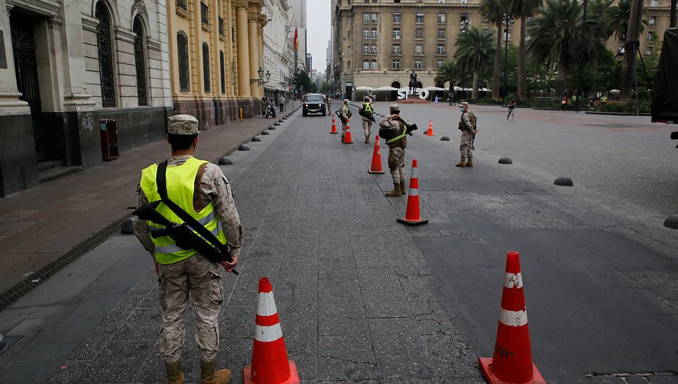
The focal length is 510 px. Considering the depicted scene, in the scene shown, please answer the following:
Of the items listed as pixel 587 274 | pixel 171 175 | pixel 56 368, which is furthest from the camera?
pixel 587 274

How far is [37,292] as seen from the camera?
4.81 metres

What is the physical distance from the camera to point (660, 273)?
5242mm

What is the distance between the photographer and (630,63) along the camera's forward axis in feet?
117

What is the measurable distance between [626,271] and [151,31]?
55.7ft

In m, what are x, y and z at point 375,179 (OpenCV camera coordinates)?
(0.77, -0.26, 10.75)

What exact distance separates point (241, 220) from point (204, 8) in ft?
71.1

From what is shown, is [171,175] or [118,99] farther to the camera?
[118,99]

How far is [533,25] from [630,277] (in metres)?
55.5

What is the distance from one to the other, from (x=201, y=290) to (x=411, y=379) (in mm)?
1459

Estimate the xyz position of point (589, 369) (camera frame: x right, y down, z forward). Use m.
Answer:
(1.68, 1.19, 3.41)

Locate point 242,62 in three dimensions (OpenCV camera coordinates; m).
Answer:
(-6.83, -9.16, 36.04)

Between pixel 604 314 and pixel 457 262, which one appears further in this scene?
pixel 457 262

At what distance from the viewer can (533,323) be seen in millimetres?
4087

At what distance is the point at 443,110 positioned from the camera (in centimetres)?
5117

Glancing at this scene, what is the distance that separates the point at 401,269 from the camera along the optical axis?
17.4 feet

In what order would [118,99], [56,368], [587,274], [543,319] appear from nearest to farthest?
[56,368] → [543,319] → [587,274] → [118,99]

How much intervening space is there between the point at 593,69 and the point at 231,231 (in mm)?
66351

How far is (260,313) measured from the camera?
2924 millimetres

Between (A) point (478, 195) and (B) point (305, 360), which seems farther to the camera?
(A) point (478, 195)

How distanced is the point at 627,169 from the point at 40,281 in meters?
12.2

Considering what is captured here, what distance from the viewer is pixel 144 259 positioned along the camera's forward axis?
5.81 metres

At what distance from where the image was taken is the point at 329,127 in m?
28.3
